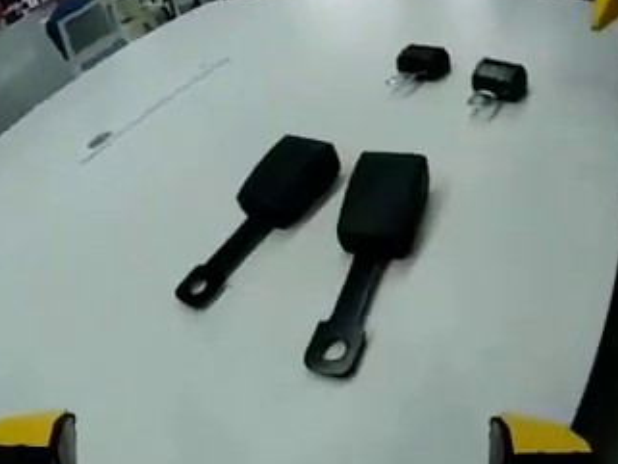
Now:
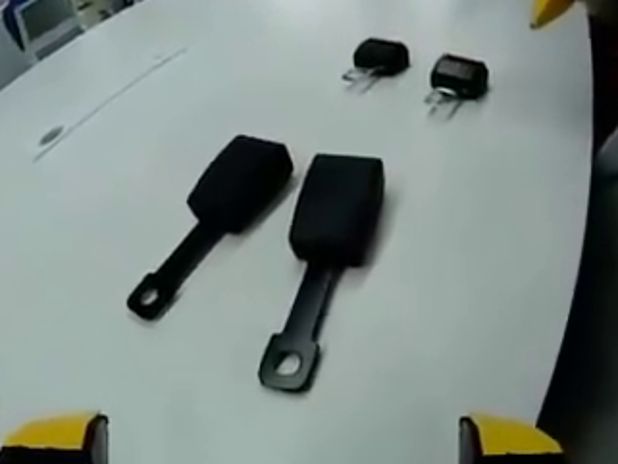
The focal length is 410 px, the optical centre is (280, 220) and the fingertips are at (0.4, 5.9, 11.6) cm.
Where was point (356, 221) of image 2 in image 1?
[402, 214]
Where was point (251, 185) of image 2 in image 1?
[299, 183]
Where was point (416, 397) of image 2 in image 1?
[460, 388]
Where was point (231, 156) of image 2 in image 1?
[279, 155]
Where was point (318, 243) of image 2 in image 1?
[365, 236]
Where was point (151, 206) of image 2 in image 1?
[198, 205]
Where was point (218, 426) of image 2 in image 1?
[262, 411]
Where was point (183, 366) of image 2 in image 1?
[230, 353]
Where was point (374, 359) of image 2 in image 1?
[420, 347]
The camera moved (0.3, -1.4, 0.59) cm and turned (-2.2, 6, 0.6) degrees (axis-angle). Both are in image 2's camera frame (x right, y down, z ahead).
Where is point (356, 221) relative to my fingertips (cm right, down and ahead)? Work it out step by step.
In image 1: (402, 214)
Lens distortion: small
Corrected for the turn = (402, 214) rotated by (2.2, -6, -0.6) degrees = (356, 198)
Disparity in y = 198 - 221 = -23 px
Pixels from centre = 198 - 220 = -22 px
Depth = (focal length * move down - pixels from centre * move ahead) / disparity = (410 * (-1.4) - (-22) * 0.59) / (-23) = (-574 - (-12.98)) / (-23) = -561.02 / (-23) = 24.4 cm
Right of the camera = (x - centre x) * depth / focal length = (356 - 280) * 24.4 / 410 = 4.5 cm
Down from the camera = (y - centre y) * depth / focal length = (221 - 220) * 24.4 / 410 = 0.1 cm
Offset = (right, down, depth) - fingertips = (4.5, 0.1, 24.4) - (0.4, 5.9, 11.6) = (4.1, -5.8, 12.8) cm
Between the fingers? no
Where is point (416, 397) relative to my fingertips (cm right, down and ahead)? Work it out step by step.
In image 1: (460, 388)
Lens distortion: large, but it has little effect on this depth
Corrected for the turn = (460, 388) rotated by (2.2, -6, -0.6) degrees = (410, 362)
Disparity in y = 362 - 397 = -35 px
Pixels from centre = 362 - 220 = 142 px
Depth = (focal length * move down - pixels from centre * move ahead) / disparity = (410 * (-1.4) - 142 * 0.59) / (-35) = (-574 - 83.78) / (-35) = -657.78 / (-35) = 18.8 cm
Right of the camera: about 7.0 cm
Down from the camera: about 9.0 cm
Offset = (right, down, depth) - fingertips = (7.0, 9.0, 18.8) - (0.4, 5.9, 11.6) = (6.6, 3.1, 7.2) cm
Between the fingers? no
